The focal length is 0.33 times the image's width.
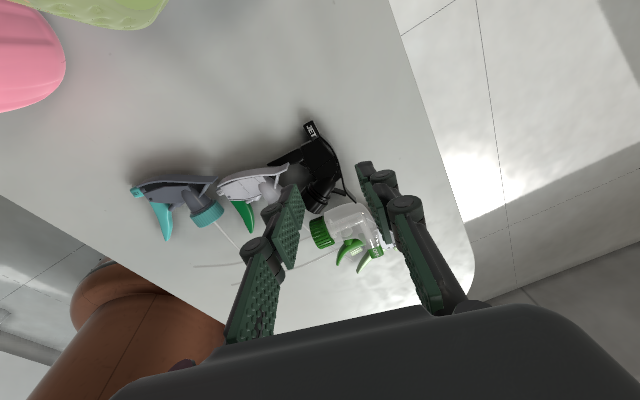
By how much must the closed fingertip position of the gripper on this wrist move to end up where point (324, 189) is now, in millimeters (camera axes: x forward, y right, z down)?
(69, -3, -10)

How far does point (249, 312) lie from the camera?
8.5 centimetres

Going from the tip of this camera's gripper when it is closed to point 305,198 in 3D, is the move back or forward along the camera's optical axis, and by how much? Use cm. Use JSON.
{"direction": "forward", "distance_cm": 7.2}

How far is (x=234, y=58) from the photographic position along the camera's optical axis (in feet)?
0.634

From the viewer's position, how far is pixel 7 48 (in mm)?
134

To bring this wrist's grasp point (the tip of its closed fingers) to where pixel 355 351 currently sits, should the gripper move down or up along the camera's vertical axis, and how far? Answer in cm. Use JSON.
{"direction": "down", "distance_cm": 2.8}

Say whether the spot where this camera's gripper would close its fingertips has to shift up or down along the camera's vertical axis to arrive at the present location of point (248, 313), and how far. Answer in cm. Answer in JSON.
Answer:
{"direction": "down", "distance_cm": 4.2}

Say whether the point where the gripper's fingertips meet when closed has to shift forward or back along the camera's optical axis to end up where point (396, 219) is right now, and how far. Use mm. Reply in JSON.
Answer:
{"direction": "back", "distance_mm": 69}

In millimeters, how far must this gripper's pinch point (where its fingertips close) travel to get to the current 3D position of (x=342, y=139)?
94

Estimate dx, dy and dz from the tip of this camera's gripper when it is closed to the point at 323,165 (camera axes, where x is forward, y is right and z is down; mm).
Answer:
(63, -4, -34)

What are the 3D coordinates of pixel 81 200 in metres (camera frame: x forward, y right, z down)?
(0.246, -0.253, 0.001)

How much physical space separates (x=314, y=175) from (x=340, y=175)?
0.027 m

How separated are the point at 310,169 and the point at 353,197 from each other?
57 millimetres

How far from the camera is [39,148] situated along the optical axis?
0.215 metres

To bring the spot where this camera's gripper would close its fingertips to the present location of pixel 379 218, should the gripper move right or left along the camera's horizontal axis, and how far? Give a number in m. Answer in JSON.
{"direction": "right", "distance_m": 0.023}

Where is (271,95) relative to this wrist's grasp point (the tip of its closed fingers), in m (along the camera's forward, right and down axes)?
(0.041, -0.051, -0.094)

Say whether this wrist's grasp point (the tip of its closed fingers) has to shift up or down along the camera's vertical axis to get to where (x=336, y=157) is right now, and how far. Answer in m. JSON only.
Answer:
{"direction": "up", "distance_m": 0.041}

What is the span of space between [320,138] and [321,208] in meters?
0.073

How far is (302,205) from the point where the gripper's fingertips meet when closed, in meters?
0.028

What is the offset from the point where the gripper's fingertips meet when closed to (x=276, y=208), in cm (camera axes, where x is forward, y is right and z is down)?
(-1.7, -3.6, 0.7)
